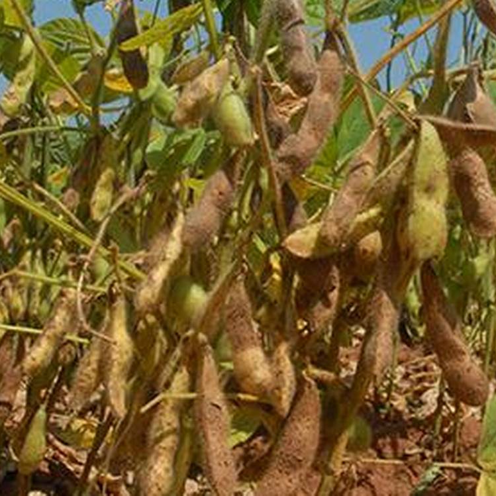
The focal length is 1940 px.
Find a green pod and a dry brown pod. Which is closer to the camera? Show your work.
Green pod: pixel (34, 444), depth ~ 73.1 cm
Dry brown pod: pixel (314, 116), depth ~ 63.7 cm
Depths: 63.7 < 73.1
Closer to the camera: dry brown pod
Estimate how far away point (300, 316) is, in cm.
66.3
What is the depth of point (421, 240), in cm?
61.4
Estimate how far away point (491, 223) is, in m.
0.622
